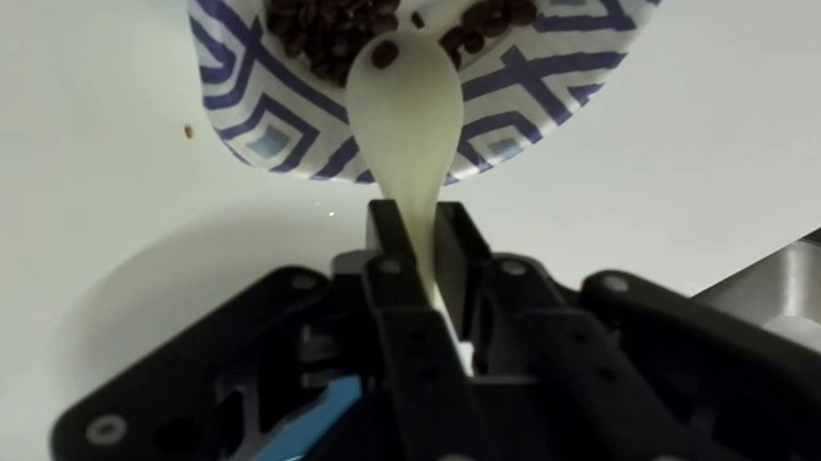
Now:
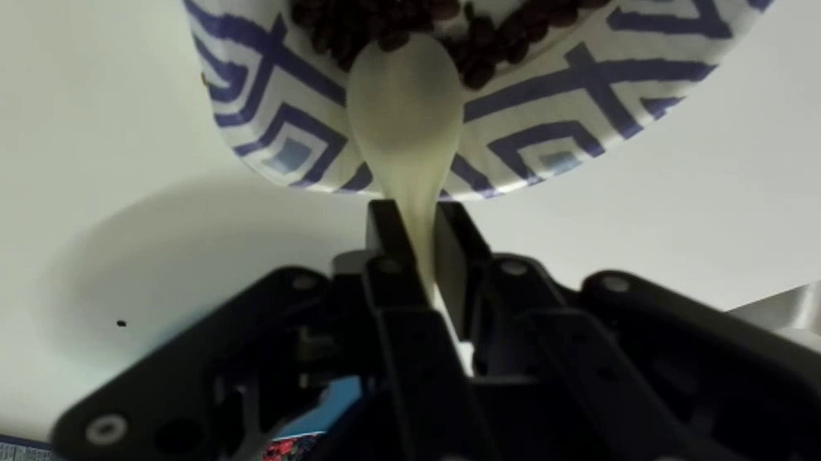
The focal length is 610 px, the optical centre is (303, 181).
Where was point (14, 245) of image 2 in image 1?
[33, 299]
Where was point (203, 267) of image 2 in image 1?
[204, 300]
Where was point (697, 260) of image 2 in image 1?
[650, 237]
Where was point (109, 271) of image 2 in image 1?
[120, 314]
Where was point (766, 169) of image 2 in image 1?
[687, 144]
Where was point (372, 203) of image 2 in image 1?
moved
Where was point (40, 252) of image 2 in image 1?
[56, 304]
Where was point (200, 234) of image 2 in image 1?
[198, 268]
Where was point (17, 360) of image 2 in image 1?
[40, 418]
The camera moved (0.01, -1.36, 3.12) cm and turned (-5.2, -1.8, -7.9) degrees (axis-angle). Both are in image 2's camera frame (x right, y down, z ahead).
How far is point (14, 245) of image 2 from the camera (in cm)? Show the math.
Same point in image 1: (33, 299)
Lens distortion: small
Corrected for the turn = (33, 299) rotated by (5.2, 1.8, 7.9) degrees = (49, 206)
Disparity in y = 206 − 245 = -39 px
Pixels from centre = 206 − 181 = 25 px
Depth = (focal length × move down − pixels from centre × move ahead) / disparity = (610 × (-1.36) − 25 × 3.12) / (-39) = (-829.6 − 78) / (-39) = -907.6 / (-39) = 23.3 cm
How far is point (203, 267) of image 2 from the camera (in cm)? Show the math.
Same point in image 1: (204, 300)
Lens distortion: small
Corrected for the turn = (204, 300) rotated by (5.2, 1.8, 7.9) degrees = (213, 230)
Disparity in y = 230 − 267 = -37 px
Pixels from centre = 230 − 181 = 49 px
Depth = (focal length × move down − pixels from centre × move ahead) / disparity = (610 × (-1.36) − 49 × 3.12) / (-37) = (-829.6 − 152.88) / (-37) = -982.48 / (-37) = 26.6 cm
